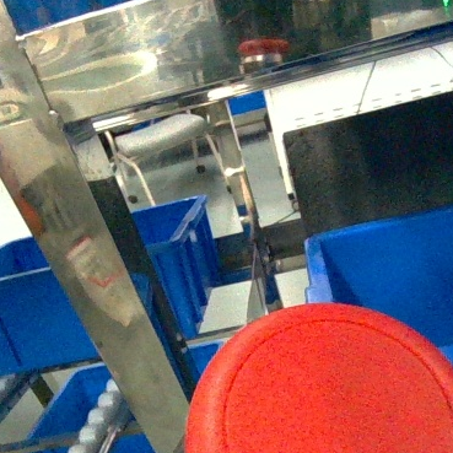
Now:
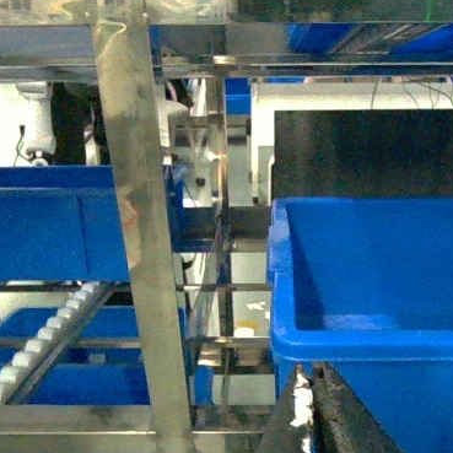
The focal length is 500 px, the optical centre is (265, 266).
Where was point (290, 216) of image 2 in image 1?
[327, 255]
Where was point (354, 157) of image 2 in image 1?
[391, 167]
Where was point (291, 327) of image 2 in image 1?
out of view
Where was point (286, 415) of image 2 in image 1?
on the gripper
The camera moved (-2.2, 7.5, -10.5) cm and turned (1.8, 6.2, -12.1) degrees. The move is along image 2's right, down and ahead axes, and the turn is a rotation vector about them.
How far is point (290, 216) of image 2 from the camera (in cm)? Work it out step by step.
Same point in image 1: (327, 255)
Lens distortion: small
Corrected for the turn = (327, 255) rotated by (-1.8, -6.2, 12.1) degrees = (272, 278)
Parallax in y = 278 - 216 = 62 px
Pixels from centre = 278 - 266 = 12 px
Depth = (focal length * move down - pixels from centre * move ahead) / parallax = (500 * 7.5 - 12 * (-10.5)) / 62 = (3750 - (-126)) / 62 = 3876 / 62 = 62.5 cm
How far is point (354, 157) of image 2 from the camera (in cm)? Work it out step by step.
Same point in image 1: (391, 167)
Lens distortion: small
Corrected for the turn = (391, 167) rotated by (-1.8, -6.2, 12.1) degrees = (350, 207)
Parallax in y = 207 - 157 = 50 px
Pixels from centre = 207 - 266 = -59 px
Depth = (focal length * move down - pixels from centre * move ahead) / parallax = (500 * 7.5 - (-59) * (-10.5)) / 50 = (3750 - 619.5) / 50 = 3130.5 / 50 = 62.6 cm
